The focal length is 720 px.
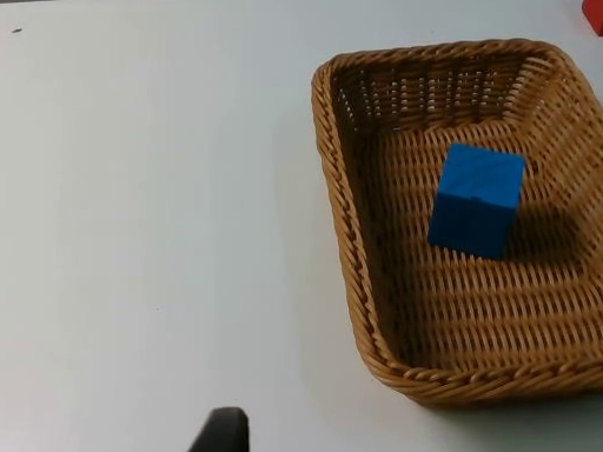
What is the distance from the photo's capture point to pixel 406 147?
1.911 feet

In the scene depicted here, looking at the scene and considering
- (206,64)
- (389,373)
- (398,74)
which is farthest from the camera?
(206,64)

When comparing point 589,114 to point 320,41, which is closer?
point 589,114

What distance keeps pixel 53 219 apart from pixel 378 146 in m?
0.260

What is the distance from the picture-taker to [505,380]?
38.0cm

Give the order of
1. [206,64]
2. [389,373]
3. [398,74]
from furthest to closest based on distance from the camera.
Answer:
[206,64], [398,74], [389,373]

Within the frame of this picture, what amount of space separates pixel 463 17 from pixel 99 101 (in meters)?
0.359

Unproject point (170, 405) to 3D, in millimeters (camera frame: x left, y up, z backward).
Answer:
(81, -110, -439)

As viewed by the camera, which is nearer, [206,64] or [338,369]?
[338,369]

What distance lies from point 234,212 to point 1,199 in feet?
0.604

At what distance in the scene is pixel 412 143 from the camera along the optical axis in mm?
586

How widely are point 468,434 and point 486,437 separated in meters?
0.011

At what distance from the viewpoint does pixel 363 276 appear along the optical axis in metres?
0.424

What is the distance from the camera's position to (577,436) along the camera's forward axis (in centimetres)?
42.3

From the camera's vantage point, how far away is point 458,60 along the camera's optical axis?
0.569 m

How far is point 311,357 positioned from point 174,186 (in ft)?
0.628

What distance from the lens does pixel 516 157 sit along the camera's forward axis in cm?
49.0

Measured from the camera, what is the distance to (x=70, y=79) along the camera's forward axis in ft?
2.193

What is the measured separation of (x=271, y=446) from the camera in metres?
0.420

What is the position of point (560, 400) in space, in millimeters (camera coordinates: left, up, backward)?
(-155, -105, -439)

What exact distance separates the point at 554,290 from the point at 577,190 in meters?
0.081

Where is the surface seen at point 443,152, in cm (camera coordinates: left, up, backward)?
(-11.2, 5.8, -57.7)
